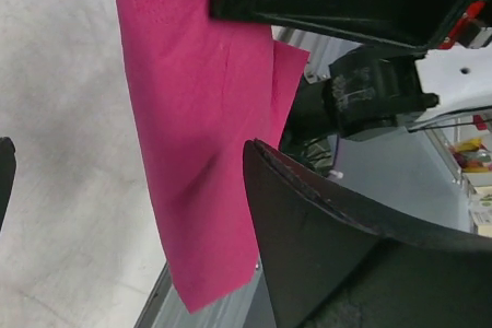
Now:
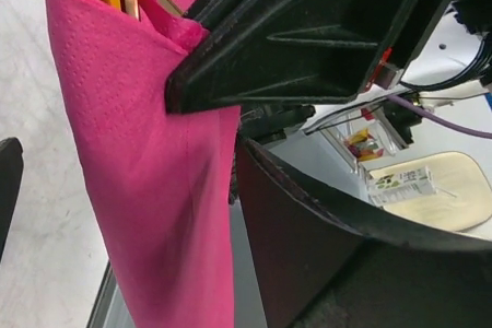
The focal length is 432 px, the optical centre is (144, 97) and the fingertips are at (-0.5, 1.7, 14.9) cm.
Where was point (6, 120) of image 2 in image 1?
[107, 62]
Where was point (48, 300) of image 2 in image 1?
[126, 243]
